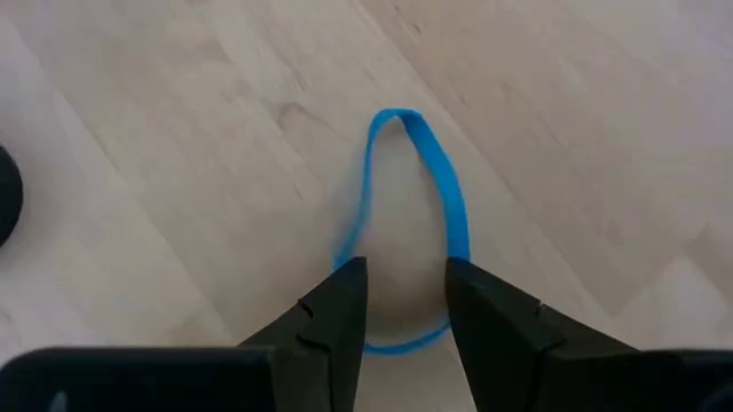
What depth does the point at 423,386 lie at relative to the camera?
110 mm

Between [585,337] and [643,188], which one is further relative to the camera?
[643,188]

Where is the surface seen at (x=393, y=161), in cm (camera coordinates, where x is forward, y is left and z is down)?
(12.0, -0.8, -1.5)

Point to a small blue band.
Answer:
[408, 218]

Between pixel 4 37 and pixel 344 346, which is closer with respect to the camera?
pixel 344 346

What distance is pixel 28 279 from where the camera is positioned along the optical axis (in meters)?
0.106

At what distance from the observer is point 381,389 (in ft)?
0.359

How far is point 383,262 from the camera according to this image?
115 millimetres

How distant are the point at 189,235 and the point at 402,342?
0.072 metres

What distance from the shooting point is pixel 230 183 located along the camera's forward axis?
0.377ft

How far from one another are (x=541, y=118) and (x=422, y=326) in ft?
0.263

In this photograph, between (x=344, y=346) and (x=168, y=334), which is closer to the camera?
(x=344, y=346)

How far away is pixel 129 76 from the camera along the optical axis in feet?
0.386

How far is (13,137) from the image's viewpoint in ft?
0.368

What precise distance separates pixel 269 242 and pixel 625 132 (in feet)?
0.412

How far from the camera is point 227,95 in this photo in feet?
0.391

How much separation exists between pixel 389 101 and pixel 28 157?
11.3 cm

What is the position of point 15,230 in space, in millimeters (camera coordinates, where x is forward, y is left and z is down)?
(108, 104, 6)
